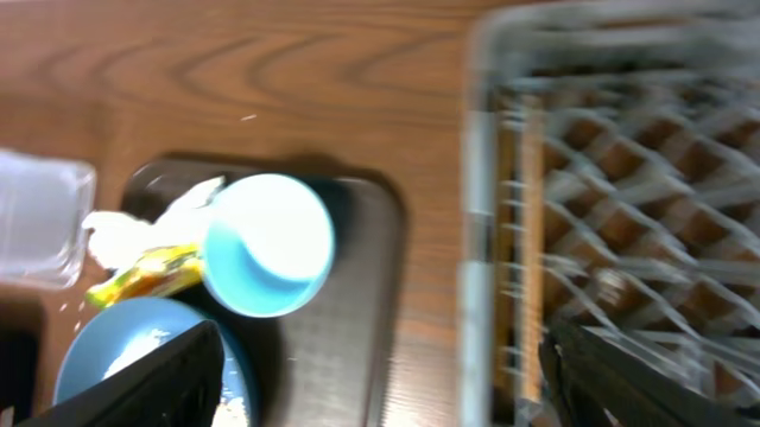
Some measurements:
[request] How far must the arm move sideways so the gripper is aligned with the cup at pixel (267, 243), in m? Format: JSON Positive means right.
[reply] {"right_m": -0.103}
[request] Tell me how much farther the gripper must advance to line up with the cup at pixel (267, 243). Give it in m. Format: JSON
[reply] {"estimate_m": 0.242}
